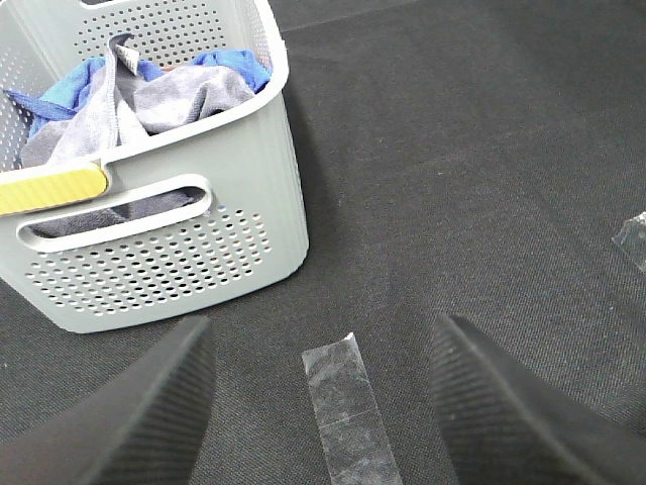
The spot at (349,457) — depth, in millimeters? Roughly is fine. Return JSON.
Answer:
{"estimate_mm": 342}
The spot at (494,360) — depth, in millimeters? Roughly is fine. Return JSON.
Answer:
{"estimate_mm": 94}
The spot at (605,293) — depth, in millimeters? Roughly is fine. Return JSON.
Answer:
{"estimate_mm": 395}
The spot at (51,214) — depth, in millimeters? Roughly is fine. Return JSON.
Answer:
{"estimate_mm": 305}
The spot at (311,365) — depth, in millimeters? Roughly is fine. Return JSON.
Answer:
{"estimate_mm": 388}
